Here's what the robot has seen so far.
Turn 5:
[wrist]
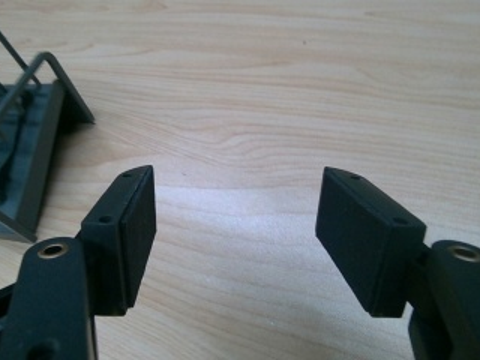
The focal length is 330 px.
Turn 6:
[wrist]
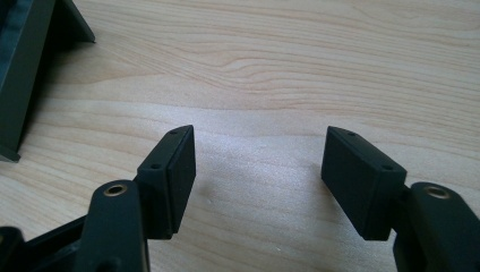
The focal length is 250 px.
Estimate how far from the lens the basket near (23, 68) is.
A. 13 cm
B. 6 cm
A
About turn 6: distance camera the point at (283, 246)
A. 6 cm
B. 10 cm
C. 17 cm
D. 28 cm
B
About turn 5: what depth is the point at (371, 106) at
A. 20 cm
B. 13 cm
A
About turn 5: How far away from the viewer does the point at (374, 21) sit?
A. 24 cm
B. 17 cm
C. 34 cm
A
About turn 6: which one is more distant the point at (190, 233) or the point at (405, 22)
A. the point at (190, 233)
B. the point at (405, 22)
B
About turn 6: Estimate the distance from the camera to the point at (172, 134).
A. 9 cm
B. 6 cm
A
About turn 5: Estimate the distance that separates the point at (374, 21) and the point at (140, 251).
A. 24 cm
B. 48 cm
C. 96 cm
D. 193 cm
A
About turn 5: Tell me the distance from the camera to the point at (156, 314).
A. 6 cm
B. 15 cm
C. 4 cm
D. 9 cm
B
